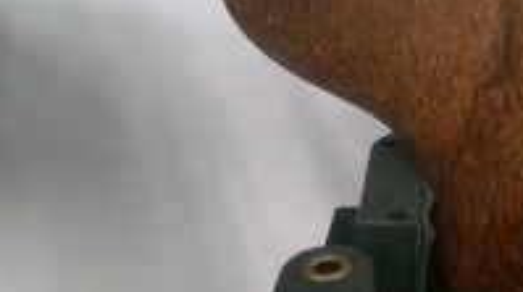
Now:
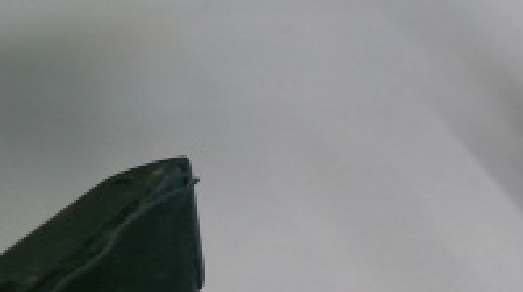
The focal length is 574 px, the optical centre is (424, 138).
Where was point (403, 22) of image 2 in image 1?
out of view
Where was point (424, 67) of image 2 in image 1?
hidden
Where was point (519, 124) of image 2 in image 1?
out of view
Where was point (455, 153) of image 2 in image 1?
hidden
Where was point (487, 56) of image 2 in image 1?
out of view
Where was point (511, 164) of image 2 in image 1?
out of view
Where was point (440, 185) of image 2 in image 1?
hidden
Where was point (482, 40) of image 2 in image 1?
out of view
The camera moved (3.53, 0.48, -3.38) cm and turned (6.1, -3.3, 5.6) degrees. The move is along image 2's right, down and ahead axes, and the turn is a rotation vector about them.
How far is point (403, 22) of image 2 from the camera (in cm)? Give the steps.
Match in image 1: out of view, so can't triangulate
Depth ~ 41.2 cm
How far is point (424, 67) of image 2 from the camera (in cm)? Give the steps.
Match in image 1: hidden, so can't triangulate
Depth ~ 36.5 cm
